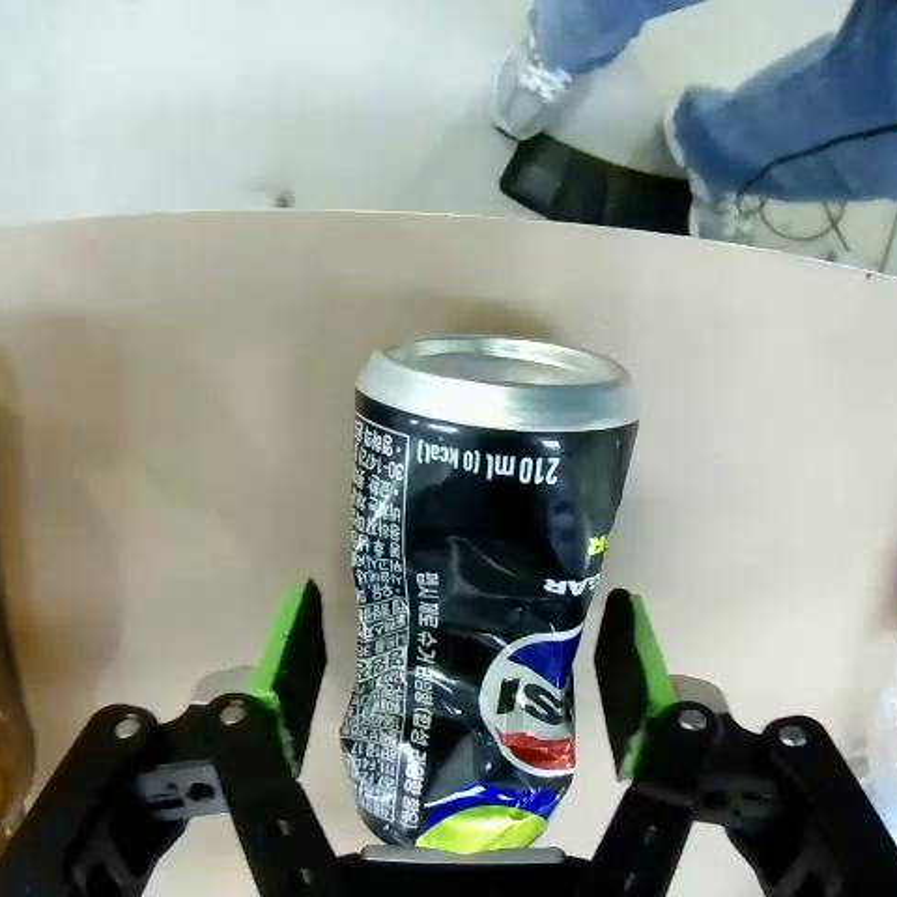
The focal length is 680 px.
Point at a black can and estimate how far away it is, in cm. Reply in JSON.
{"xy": [492, 440], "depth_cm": 10.1}
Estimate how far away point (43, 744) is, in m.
0.185
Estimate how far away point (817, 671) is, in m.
0.187
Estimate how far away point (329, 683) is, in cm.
17.7
